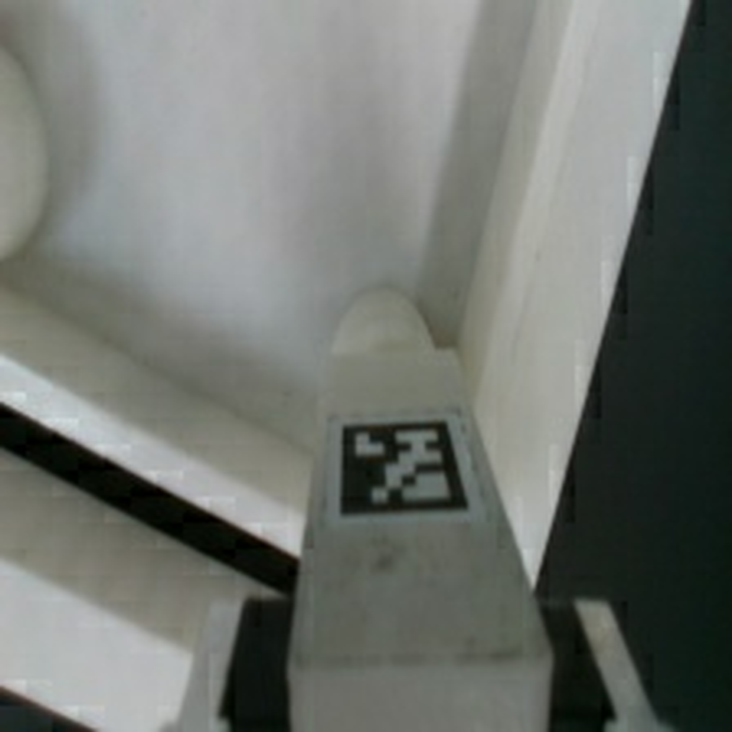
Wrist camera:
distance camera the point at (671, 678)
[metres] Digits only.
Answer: 0.181
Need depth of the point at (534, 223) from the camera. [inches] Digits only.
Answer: 4.9
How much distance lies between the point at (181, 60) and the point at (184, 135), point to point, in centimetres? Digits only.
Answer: 1.1
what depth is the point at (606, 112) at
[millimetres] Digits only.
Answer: 123
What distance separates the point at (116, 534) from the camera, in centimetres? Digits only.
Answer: 14.8
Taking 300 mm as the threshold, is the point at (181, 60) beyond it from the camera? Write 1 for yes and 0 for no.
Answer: 0
